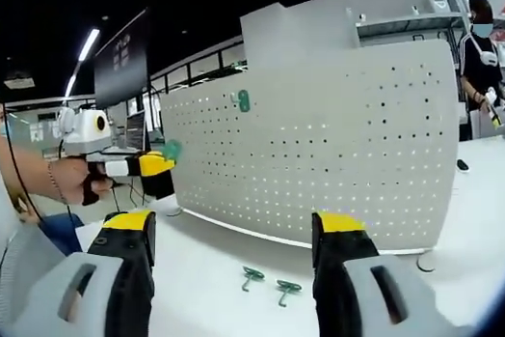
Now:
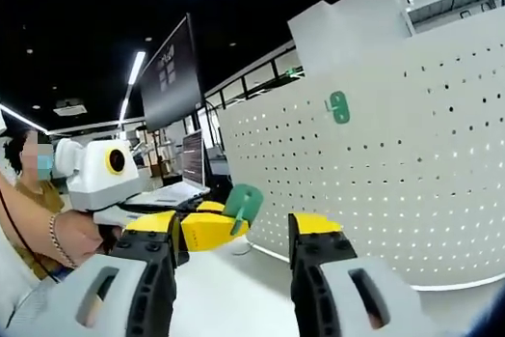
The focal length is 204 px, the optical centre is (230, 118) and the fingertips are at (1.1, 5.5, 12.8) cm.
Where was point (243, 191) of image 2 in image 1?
[171, 143]
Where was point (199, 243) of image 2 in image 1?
[147, 168]
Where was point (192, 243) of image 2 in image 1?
[143, 169]
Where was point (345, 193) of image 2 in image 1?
[269, 176]
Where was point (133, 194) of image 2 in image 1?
[107, 146]
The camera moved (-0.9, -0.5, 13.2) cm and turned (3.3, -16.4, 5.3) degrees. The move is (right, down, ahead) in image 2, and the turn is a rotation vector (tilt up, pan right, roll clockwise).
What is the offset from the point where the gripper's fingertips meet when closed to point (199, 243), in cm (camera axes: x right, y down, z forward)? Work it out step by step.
Same point in image 1: (147, 168)
Lens distortion: too large to triangulate
Estimated depth ≈ 13.5 cm
Right of the camera ≈ -2.4 cm
Down from the camera ≈ 9.6 cm
From the fingertips = (right, down, depth) − fingertips = (-2.4, 9.6, 13.5) − (1.1, 5.5, 12.8) = (-3.5, 4.1, 0.7) cm
Between the fingers? no
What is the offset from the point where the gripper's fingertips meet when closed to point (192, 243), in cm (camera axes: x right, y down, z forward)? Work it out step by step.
Same point in image 1: (143, 169)
Lens distortion: too large to triangulate
Estimated depth ≈ 13.3 cm
Right of the camera ≈ -2.9 cm
Down from the camera ≈ 9.5 cm
From the fingertips = (right, down, depth) − fingertips = (-2.9, 9.5, 13.3) − (1.1, 5.5, 12.8) = (-4.0, 4.0, 0.5) cm
Between the fingers? no
